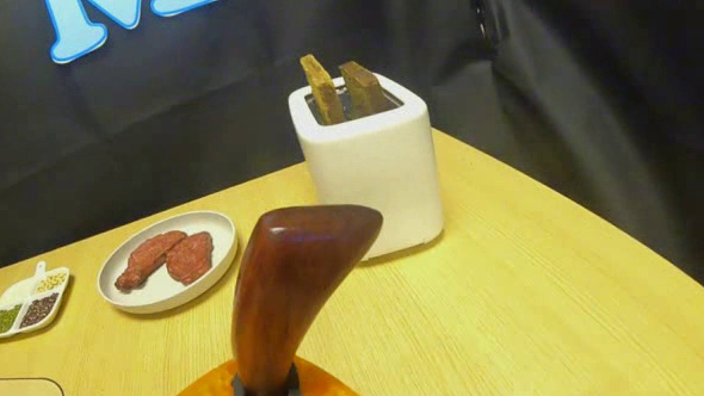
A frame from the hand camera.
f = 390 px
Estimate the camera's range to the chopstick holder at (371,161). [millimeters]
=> 326 mm.
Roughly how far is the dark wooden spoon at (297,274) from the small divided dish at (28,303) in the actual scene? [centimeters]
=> 58.3 cm.
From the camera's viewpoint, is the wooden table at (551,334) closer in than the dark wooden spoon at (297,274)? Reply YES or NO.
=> NO.
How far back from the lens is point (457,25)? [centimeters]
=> 72.6 cm.
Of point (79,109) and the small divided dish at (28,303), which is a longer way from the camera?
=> Point (79,109).
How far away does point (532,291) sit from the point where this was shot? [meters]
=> 0.307 m.
